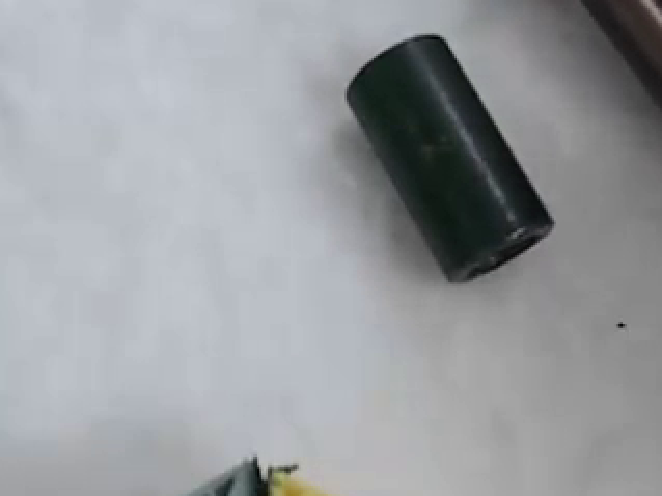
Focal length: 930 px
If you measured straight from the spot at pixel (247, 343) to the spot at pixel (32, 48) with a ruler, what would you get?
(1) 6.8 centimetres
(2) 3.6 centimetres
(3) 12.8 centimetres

(1)

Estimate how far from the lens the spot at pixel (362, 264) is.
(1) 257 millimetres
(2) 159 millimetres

(2)

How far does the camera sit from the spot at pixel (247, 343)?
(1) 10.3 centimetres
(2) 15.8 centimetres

(2)

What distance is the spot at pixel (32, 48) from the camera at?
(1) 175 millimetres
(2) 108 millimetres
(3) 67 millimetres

(1)

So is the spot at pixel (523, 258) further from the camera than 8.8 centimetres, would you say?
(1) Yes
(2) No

(1)

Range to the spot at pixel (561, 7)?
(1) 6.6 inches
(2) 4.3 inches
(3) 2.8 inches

(1)

